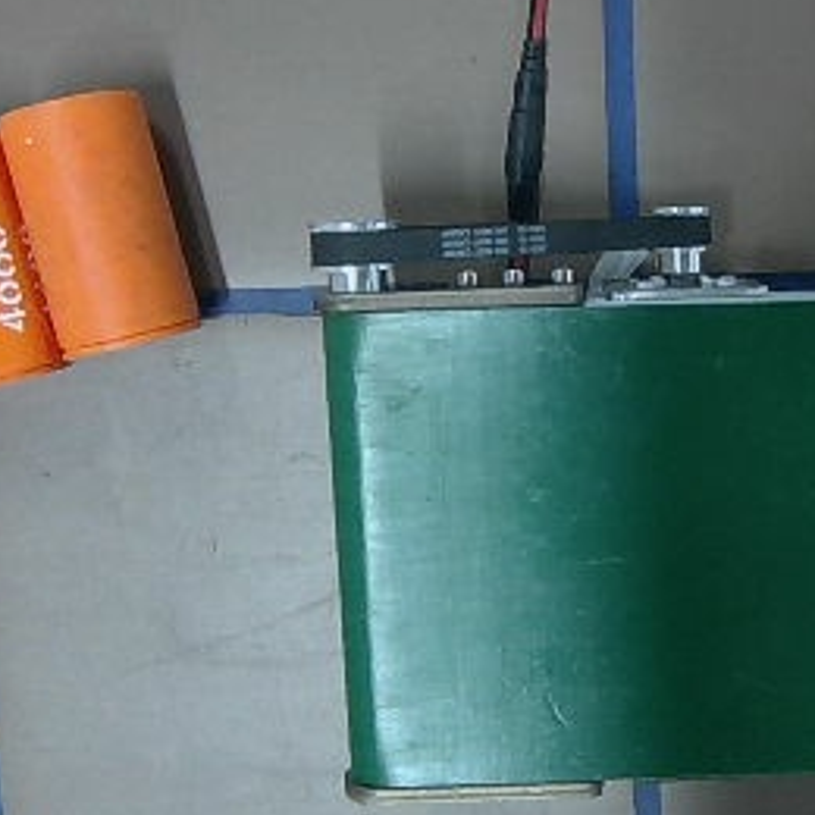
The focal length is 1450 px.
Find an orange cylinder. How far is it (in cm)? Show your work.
Position in the image: (83, 152)
Opposite edges: (65, 99), (132, 344)
Size in the image = sqrt((132 - 65)^2 + (344 - 99)^2) = 254 px
True size ≈ 7.9 cm
Depth = focal length * true size / size in the image = 1450 * 7.9 / 254 = 45.1 cm
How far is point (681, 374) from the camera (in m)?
0.435
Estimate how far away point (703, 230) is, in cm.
46.5
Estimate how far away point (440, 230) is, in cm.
44.2
